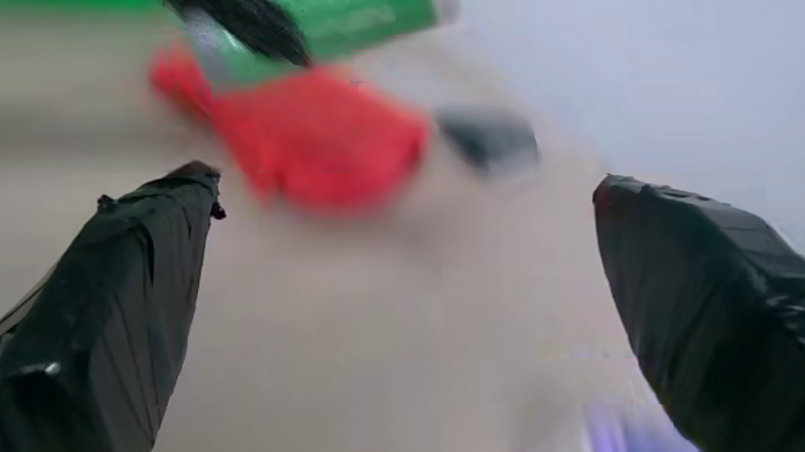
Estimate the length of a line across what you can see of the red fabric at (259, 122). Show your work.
Real size ≈ 21.0 cm
Edge pixels: (169, 98), (419, 165)
Size in pixels = sqrt((419 - 169)^2 + (165 - 98)^2) = 259 px
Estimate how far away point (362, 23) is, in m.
0.302
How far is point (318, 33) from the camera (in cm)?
29.9
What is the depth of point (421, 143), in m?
0.465
